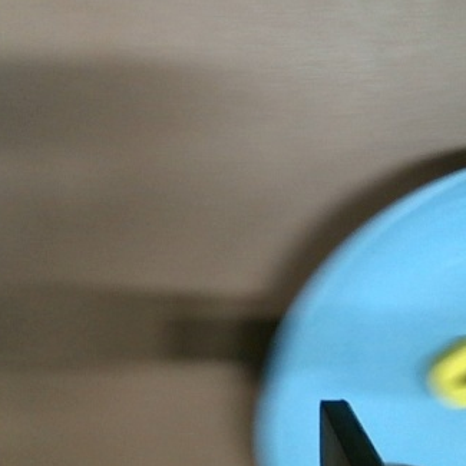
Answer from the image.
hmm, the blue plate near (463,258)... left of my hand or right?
right
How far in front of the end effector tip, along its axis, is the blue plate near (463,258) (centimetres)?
4.5
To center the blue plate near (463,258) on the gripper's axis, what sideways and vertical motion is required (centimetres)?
right 11.2 and up 3.6
